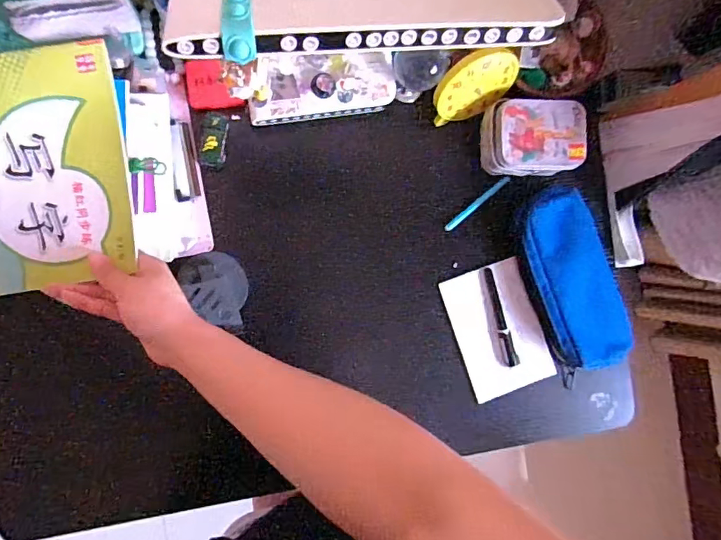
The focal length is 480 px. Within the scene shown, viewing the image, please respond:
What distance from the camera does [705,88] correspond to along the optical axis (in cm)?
51.7

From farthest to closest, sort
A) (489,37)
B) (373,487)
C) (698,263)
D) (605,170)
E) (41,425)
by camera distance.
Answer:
1. (698,263)
2. (605,170)
3. (41,425)
4. (373,487)
5. (489,37)

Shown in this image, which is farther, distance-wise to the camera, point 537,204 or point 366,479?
point 537,204

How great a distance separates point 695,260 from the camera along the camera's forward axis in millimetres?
877

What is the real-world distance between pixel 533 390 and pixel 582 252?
0.607 feet

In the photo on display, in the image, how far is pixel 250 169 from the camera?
58.6 cm

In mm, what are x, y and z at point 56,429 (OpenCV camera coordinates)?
(-358, 188, 539)

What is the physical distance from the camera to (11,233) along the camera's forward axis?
1.376 feet

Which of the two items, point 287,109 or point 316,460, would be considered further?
point 287,109

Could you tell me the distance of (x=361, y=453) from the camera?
0.338m

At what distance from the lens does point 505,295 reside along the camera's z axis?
0.637 meters

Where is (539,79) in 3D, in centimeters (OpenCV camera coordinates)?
(21.5, -23.1, 61.2)

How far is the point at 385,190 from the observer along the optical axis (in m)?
0.634

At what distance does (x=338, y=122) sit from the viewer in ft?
2.030

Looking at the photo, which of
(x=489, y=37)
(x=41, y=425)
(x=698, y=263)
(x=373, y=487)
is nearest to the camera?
(x=489, y=37)

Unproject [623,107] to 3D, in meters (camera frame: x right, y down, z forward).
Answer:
(0.308, -0.192, 0.606)

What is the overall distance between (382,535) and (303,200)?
16.20 inches

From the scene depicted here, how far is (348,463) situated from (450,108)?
1.394ft

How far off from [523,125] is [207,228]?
39.0cm

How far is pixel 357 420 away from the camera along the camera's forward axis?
1.142ft

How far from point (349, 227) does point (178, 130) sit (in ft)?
0.783

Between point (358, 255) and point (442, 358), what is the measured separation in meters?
0.169

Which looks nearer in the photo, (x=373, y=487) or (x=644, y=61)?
(x=373, y=487)
